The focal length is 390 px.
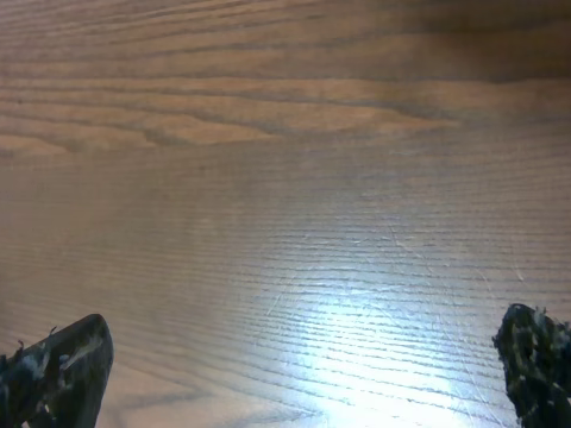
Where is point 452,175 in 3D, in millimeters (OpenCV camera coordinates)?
(90, -21, 205)

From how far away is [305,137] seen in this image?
0.235 m

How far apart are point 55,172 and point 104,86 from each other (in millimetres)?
86

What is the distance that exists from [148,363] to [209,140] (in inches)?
7.05

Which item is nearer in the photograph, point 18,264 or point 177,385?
point 177,385

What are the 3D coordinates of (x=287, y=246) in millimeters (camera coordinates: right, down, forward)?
(1, 21, 247)

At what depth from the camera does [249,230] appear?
0.256 m

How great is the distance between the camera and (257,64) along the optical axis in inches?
9.51

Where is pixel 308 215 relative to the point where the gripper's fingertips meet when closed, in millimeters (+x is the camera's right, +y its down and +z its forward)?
(12, -33, 144)

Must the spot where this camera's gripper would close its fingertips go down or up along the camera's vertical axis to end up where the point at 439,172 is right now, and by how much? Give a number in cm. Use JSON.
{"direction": "up", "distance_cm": 5.7}

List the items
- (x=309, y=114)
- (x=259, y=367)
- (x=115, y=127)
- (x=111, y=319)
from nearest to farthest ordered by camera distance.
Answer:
(x=309, y=114)
(x=259, y=367)
(x=115, y=127)
(x=111, y=319)

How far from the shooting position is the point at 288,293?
0.250m

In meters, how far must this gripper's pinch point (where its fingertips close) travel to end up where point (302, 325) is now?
0.158

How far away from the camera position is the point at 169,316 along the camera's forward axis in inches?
11.38

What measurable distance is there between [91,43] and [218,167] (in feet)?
0.467

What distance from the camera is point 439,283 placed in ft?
0.702

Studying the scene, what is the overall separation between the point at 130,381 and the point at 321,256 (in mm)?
196

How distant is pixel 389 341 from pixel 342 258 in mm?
57

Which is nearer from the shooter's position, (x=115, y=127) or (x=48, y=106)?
(x=115, y=127)

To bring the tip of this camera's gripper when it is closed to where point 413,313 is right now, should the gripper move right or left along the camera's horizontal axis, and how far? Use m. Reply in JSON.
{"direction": "right", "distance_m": 0.072}

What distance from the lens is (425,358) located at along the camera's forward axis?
8.70 inches

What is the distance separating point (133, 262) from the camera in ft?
0.972

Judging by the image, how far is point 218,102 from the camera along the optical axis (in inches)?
10.03

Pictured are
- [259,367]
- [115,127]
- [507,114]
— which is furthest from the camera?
[115,127]

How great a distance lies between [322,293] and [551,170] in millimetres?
141

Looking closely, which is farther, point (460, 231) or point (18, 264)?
point (18, 264)

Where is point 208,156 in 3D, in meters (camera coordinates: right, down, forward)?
(-0.051, -0.039, 0.262)
